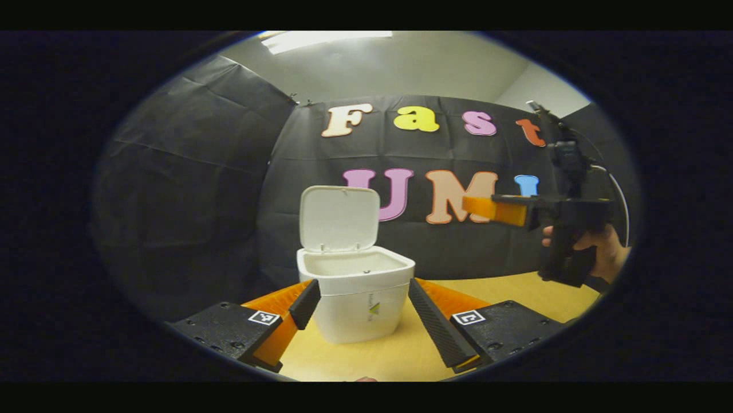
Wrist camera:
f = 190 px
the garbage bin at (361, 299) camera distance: 272 mm
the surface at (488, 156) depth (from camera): 671 mm
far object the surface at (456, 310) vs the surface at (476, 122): The surface at (476, 122)
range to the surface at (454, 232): 697 mm
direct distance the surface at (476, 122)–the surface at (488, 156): 240 mm
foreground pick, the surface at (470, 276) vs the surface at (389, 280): The surface at (389, 280)
